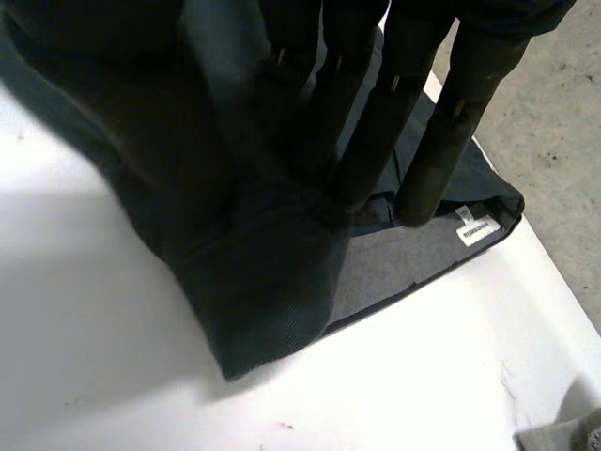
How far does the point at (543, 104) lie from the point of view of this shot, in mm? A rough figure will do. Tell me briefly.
Close to 566 millimeters.
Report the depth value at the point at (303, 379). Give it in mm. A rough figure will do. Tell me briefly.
Looks like 151 millimeters.
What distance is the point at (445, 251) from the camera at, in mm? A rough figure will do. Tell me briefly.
About 279 millimeters.
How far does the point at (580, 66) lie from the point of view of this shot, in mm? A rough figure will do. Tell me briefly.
It's 533 millimeters away.
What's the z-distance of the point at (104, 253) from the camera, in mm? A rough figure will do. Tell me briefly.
About 129 millimeters.
